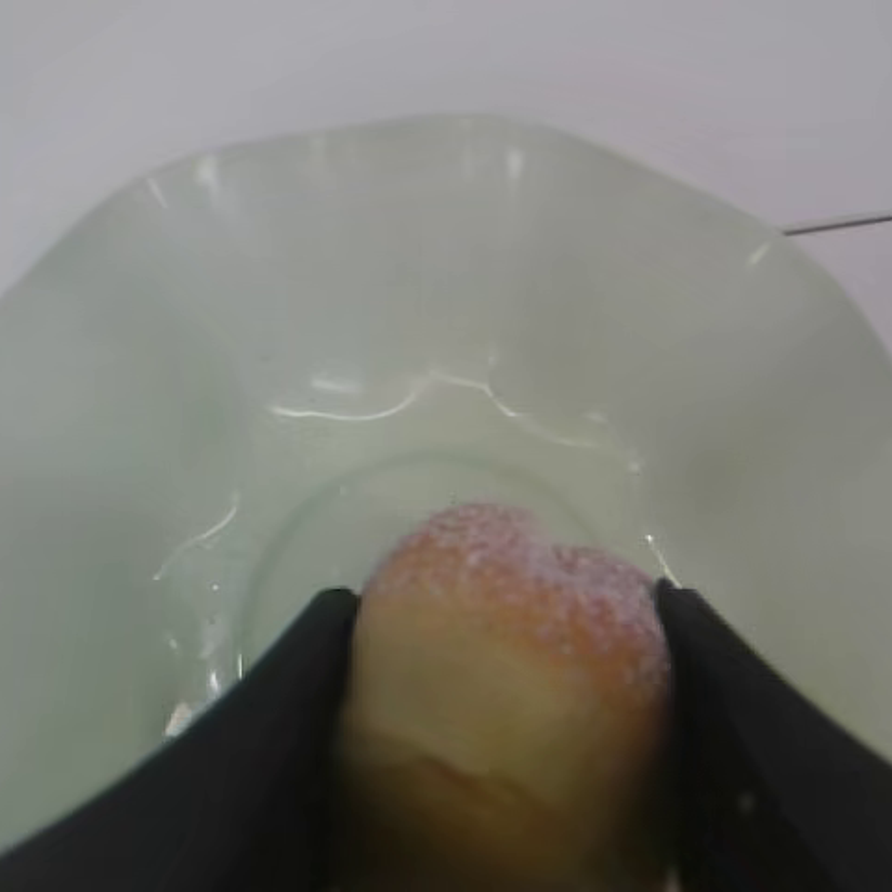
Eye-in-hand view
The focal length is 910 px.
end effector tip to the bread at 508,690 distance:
2.9 centimeters
